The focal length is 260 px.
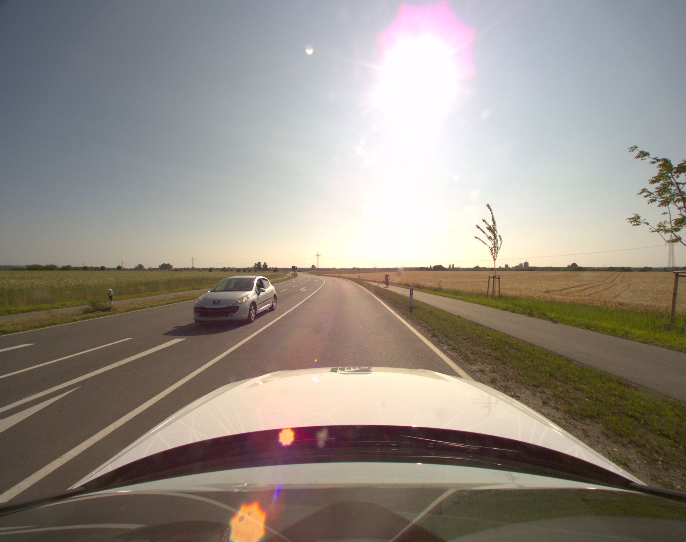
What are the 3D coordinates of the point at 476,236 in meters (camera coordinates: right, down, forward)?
(8.85, -2.27, 17.64)

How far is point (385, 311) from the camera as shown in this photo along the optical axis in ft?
31.3

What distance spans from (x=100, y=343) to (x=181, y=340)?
5.78 ft

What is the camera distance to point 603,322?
8.85m

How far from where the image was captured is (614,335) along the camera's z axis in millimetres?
7212

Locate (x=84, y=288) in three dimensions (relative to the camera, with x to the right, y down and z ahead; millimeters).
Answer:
(-17777, 1276, 17297)

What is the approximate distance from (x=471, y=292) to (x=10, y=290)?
95.9 ft

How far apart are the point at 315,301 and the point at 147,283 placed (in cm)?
1840

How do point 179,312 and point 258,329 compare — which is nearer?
point 258,329

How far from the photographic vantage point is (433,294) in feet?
72.0

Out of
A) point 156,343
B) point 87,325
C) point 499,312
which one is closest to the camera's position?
point 156,343

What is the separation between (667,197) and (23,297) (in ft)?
93.9

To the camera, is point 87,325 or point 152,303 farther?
point 152,303

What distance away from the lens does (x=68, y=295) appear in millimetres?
16035

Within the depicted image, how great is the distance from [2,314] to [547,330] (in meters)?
22.0

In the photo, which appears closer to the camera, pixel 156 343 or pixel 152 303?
pixel 156 343

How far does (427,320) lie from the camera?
7.73m

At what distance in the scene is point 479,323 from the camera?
8.61 m

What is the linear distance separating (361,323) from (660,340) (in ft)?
25.1

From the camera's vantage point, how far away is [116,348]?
549cm

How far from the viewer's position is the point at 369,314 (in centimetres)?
919

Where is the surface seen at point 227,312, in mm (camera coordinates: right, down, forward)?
(-3621, 1289, 7742)

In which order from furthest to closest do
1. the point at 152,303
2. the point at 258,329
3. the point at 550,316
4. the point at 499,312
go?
1. the point at 152,303
2. the point at 499,312
3. the point at 550,316
4. the point at 258,329
